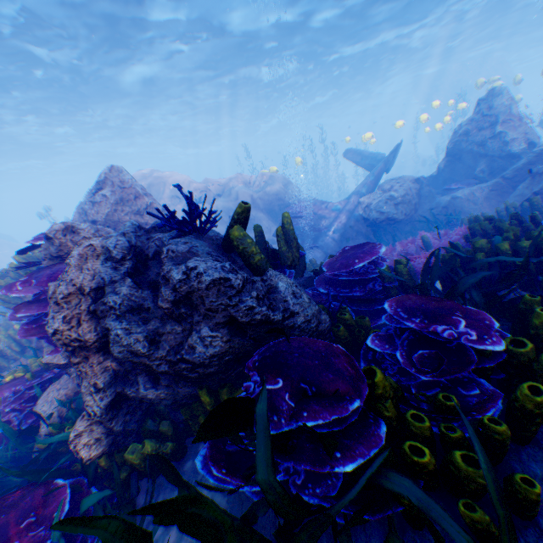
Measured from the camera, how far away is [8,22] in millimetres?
12547

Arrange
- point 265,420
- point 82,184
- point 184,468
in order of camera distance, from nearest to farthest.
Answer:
point 265,420 < point 184,468 < point 82,184

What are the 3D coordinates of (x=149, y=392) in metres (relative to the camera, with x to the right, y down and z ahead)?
(-1.15, 1.14, 2.57)

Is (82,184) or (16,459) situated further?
(82,184)

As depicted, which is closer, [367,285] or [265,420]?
[265,420]

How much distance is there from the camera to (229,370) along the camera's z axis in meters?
2.49

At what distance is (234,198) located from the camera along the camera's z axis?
13234 mm

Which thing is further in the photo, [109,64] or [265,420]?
[109,64]

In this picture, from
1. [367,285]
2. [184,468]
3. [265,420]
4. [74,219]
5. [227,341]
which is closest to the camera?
[265,420]

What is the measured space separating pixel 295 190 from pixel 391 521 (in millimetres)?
15749

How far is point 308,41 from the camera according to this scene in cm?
2022

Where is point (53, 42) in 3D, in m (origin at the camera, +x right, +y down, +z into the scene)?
(-11.72, -12.27, 14.57)

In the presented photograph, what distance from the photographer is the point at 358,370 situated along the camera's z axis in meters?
1.81

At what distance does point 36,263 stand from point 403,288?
19.6ft

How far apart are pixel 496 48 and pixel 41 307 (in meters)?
47.9

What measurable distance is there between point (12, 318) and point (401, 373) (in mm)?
4843

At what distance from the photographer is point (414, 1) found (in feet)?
58.5

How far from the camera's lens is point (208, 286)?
221 centimetres

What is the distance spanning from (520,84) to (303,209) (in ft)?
265

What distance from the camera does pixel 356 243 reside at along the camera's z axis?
11.8 m

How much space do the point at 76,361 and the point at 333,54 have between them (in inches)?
1168

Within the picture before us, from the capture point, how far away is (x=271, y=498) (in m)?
1.25

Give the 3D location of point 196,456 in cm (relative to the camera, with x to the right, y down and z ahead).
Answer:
(-81, 199, 292)
